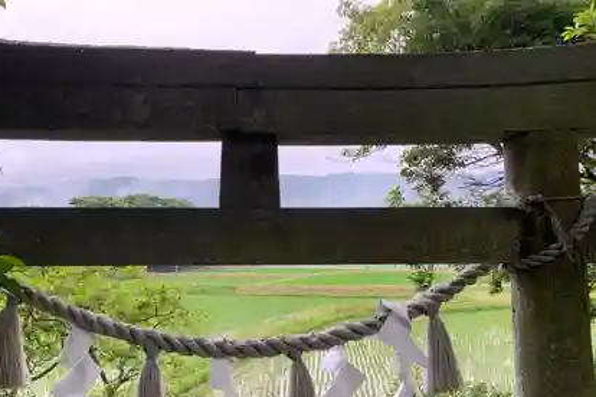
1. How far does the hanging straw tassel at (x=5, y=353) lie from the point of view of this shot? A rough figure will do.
Close to 4.4 meters.
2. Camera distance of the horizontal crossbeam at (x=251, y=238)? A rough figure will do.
Maybe 4.4 meters.
